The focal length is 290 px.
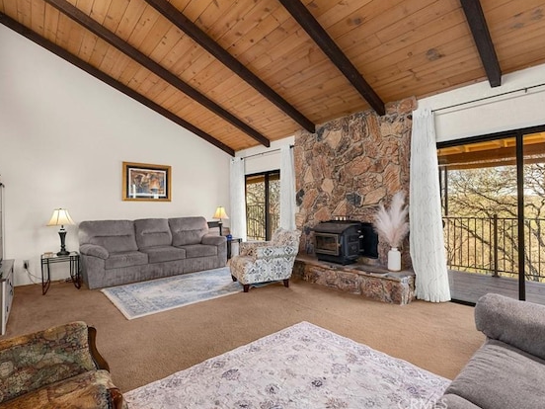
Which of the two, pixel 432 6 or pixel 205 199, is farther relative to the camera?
pixel 205 199

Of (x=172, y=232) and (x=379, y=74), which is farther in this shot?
(x=172, y=232)

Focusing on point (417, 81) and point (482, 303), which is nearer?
point (482, 303)

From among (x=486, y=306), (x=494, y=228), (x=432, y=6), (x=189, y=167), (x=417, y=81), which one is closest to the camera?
(x=486, y=306)

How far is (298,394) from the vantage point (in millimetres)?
1825

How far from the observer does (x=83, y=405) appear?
113 centimetres

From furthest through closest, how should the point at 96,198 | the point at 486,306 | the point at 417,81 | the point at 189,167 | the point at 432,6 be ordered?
the point at 189,167 > the point at 96,198 > the point at 417,81 > the point at 432,6 > the point at 486,306

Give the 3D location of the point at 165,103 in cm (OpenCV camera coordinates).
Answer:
(-204, -193, 549)

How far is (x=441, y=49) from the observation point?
9.62 ft

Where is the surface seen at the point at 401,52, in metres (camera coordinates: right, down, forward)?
(1.38, -1.62, 3.09)

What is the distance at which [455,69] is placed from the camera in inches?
123

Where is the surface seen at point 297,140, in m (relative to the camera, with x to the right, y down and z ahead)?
(0.45, -1.15, 5.20)

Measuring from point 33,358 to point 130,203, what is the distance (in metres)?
4.42

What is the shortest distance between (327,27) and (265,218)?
4054 millimetres

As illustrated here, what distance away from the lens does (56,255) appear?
14.3 ft

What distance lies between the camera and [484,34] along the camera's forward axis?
2.53m

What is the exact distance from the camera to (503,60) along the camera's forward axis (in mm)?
2877

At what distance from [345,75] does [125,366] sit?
3.56 metres

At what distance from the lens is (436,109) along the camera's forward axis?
11.5 ft

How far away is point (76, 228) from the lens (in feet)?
15.9

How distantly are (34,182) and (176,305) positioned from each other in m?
3.14

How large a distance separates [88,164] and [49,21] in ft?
6.91

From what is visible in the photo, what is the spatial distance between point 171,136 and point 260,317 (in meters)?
4.27
